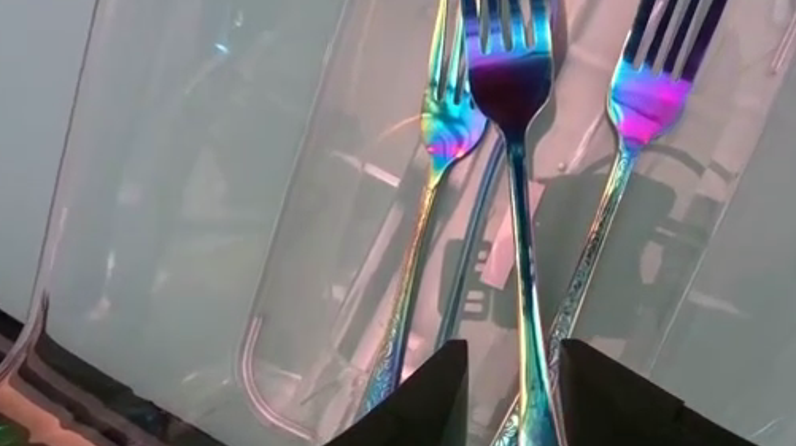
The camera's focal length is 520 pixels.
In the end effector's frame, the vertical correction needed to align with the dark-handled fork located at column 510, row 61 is 6 centimeters up.
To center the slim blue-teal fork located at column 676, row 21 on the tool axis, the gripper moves 6 centimeters right and 7 centimeters up.
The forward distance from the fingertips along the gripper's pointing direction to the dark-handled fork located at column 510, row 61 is 8 centimeters.
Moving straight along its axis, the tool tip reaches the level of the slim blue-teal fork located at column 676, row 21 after 8 centimeters.
